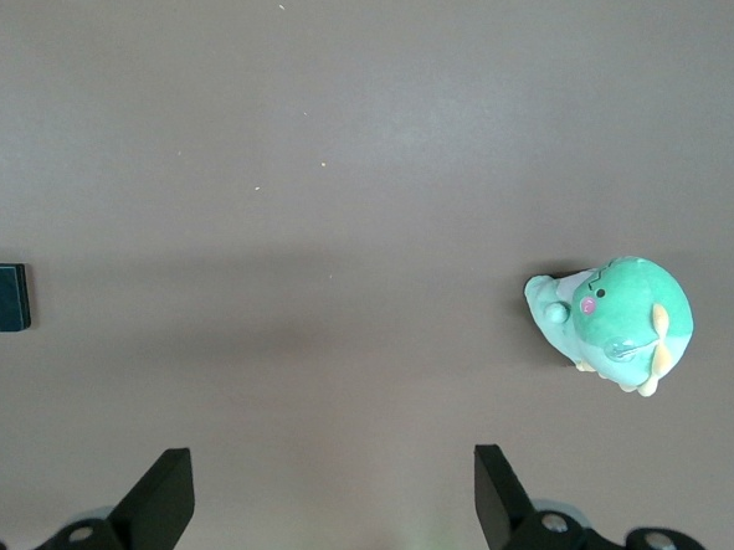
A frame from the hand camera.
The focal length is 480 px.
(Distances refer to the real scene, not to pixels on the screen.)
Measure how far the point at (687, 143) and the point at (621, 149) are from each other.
about 7.9 centimetres

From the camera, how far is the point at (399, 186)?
about 57.3 centimetres

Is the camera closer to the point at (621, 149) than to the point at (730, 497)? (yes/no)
yes

